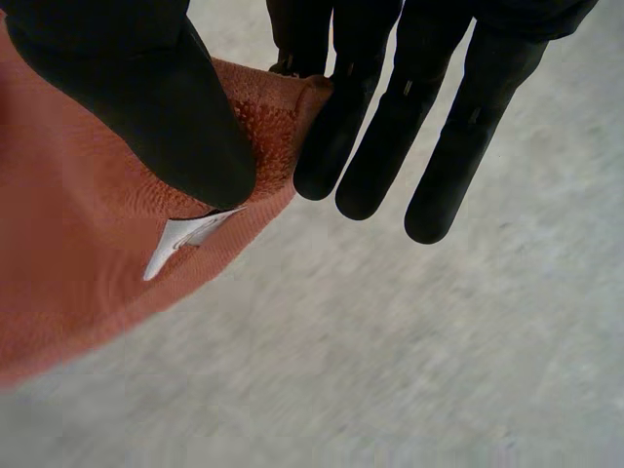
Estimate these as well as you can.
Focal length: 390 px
**Compute the depth of the point at (x=481, y=273) in camera coordinates. Answer in cm. Reply in plain English.**
The point at (x=481, y=273) sits about 69.7 centimetres away.

**please estimate depth for the point at (x=535, y=173)
Answer in cm. Reply in plain English.**
It's about 73.4 centimetres away.

**I want to know how far the point at (x=380, y=412) is from the camera. Answer in cm. Reply in plain English.**
The depth is 63.6 centimetres.

**How far is the point at (x=227, y=354) from where the picture was taken (cm)? Reply in plain English.**
About 59.3 centimetres from the camera.

**Checking: how far is the point at (x=535, y=173) from the point at (x=145, y=372) (cm)? Reply in plain English.**
I'd say 76.9 centimetres.

**From this vantage point, how far off is the point at (x=145, y=372) (cm)? Reply in plain English.**
The depth is 56.3 centimetres.

**How far are the point at (x=227, y=354) and the point at (x=306, y=342) from each other (cm)? Reply in plain English.**
It comes to 12.5 centimetres.

